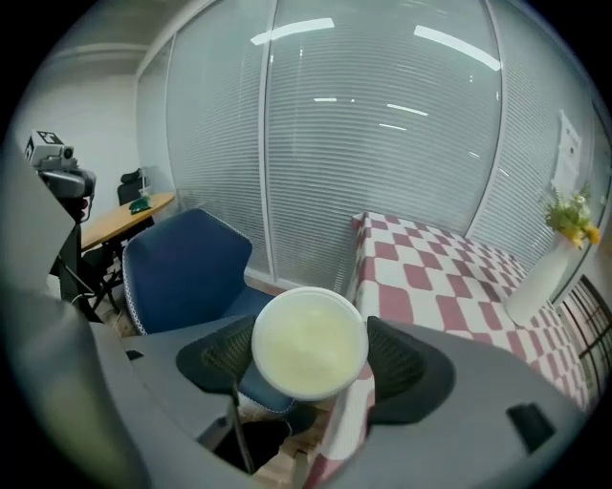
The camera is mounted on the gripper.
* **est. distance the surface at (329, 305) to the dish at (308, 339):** 0.024 m
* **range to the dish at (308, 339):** 0.078 m
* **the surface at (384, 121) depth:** 0.448 m
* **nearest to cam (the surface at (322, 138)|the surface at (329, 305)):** The surface at (329, 305)
